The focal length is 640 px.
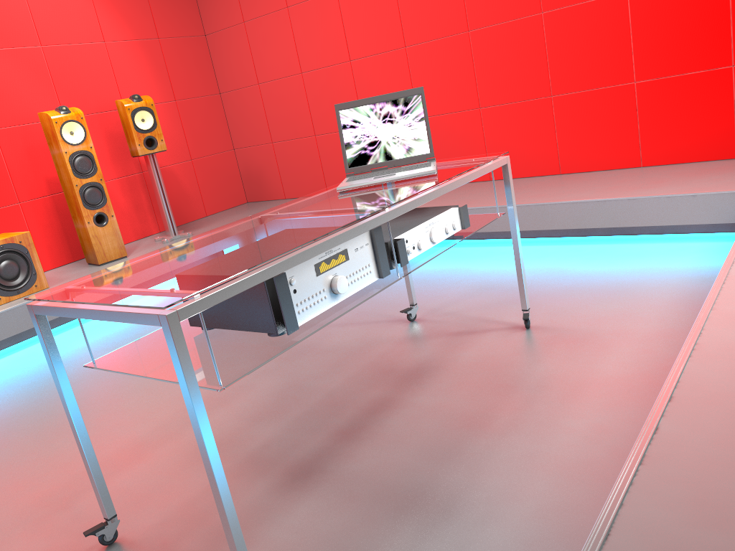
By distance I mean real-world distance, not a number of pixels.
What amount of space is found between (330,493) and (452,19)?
3.46m

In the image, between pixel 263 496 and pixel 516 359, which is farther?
pixel 516 359

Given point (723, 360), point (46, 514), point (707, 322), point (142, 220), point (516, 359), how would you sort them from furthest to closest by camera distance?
point (142, 220) > point (516, 359) > point (46, 514) > point (707, 322) > point (723, 360)

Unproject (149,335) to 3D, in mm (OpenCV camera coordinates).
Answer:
(-596, 164, 1742)

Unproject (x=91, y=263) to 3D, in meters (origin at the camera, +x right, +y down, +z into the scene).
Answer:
(-1.90, -0.08, 4.38)

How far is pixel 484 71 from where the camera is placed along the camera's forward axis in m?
4.21

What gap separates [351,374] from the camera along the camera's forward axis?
2408 millimetres

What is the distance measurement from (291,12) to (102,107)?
1622mm

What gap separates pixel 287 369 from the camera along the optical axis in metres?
2.58

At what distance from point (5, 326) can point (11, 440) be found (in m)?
1.31

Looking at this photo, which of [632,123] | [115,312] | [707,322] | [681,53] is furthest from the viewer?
[632,123]

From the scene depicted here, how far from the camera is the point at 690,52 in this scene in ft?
11.5

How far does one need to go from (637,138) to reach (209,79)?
3618mm

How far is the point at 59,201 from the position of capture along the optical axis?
15.0ft

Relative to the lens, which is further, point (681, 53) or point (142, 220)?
point (142, 220)

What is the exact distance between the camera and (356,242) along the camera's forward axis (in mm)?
1689

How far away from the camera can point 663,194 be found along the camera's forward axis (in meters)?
3.07

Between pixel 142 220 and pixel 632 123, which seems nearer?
pixel 632 123

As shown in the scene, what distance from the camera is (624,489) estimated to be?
3.62 feet

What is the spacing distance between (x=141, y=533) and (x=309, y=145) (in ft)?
13.2

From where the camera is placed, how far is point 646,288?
264cm

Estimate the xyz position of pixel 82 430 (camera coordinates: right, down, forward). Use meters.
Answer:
(-0.71, 0.39, 1.59)

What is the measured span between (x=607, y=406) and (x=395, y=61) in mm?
3369
